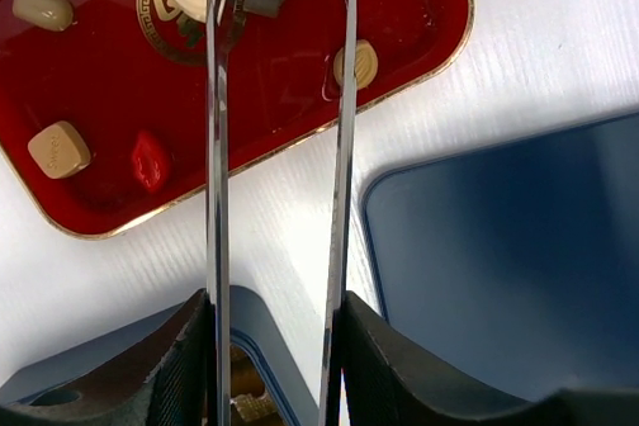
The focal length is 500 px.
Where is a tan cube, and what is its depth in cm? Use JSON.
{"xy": [57, 148], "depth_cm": 25.9}
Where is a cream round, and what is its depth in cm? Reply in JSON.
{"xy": [356, 64], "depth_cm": 24.3}
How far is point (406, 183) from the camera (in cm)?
27.1
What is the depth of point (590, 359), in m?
0.300
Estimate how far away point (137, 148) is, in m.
0.259
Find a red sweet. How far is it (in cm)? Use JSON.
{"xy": [148, 159], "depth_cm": 25.9}
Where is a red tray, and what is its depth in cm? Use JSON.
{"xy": [261, 100], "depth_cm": 26.0}
